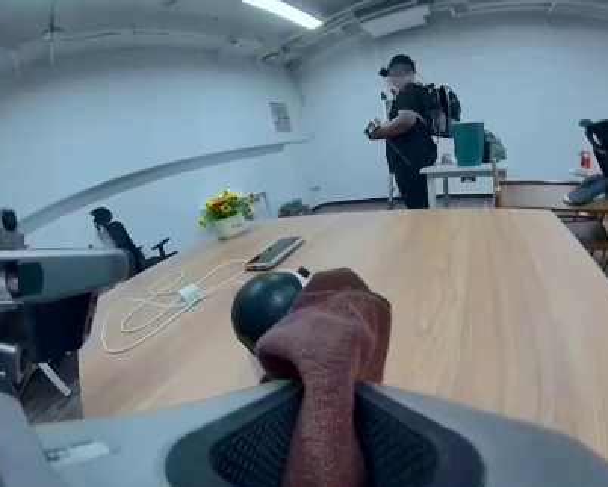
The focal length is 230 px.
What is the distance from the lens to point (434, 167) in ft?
4.89

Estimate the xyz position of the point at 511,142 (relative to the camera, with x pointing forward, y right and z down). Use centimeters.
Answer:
(242.1, 294.0, -155.5)

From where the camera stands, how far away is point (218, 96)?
3073mm

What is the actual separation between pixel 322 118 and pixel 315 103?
35.5cm

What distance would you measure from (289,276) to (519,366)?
8.09 inches

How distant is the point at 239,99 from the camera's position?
3.34 m

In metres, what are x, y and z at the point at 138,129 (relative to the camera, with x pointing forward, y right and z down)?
(2.363, -2.006, -1.399)

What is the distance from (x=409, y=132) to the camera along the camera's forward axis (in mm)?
1493

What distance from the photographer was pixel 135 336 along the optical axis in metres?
0.35

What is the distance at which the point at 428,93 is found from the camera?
1.38m

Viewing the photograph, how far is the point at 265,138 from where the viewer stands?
12.333 ft

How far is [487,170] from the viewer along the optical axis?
114.6 cm

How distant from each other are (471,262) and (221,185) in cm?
344.0

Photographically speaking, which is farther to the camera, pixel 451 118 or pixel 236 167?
pixel 236 167

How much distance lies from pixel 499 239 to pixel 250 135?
3.86 meters

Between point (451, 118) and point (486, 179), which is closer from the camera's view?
point (451, 118)

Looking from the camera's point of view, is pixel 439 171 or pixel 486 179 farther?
pixel 486 179

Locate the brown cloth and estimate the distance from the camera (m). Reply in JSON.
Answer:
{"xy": [328, 363], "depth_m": 0.090}
